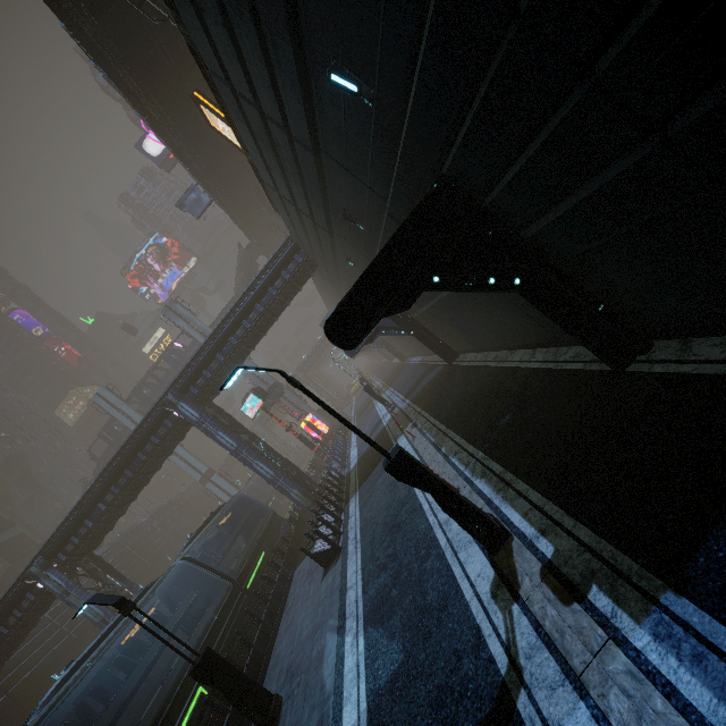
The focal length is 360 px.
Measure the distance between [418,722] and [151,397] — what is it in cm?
5052

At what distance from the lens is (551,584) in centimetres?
505

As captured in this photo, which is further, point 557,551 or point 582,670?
point 557,551

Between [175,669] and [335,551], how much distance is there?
6.16 metres

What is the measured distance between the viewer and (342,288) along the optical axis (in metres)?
28.1

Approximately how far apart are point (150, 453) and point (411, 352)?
21.6 meters

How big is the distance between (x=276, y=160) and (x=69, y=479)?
81.7 m

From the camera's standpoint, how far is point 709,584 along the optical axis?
11.7ft

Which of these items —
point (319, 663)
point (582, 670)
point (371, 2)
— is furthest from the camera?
point (319, 663)

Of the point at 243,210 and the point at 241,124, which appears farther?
the point at 243,210

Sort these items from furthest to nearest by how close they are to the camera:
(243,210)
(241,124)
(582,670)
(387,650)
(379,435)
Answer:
(243,210) > (379,435) > (241,124) > (387,650) > (582,670)

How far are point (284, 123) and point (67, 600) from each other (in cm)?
3025

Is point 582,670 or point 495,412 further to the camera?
point 495,412

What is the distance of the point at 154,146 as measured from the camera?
5747cm

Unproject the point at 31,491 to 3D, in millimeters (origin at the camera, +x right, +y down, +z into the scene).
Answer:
(-62785, 24363, 68688)

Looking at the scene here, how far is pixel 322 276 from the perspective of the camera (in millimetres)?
28609

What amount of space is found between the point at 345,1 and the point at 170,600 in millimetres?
20938

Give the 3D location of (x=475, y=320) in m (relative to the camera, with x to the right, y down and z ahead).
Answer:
(4.07, -1.53, 13.08)

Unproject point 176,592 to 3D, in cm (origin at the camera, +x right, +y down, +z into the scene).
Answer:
(-769, 947, 1496)

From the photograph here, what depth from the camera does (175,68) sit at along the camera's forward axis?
21.6 m

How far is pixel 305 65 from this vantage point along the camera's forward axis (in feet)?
22.5

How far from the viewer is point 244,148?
15070 mm

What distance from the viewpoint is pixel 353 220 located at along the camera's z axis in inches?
490
